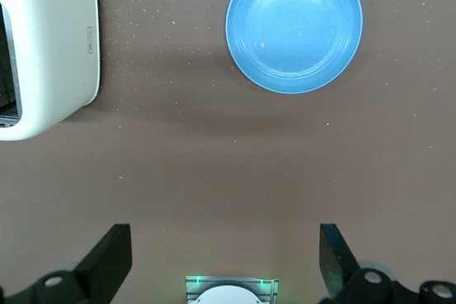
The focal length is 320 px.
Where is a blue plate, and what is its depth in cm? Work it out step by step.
Pixel: (294, 18)
Opposite edges: (226, 23), (362, 23)
Apparent size = 362 - 226 = 136 px
True size: about 19.8 cm
Depth = focal length * true size / apparent size = 320 * 19.8 / 136 = 46.6 cm
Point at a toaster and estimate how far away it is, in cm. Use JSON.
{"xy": [39, 19], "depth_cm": 33.7}
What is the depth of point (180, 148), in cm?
56.0
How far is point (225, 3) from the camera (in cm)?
47.5
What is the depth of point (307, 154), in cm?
56.5
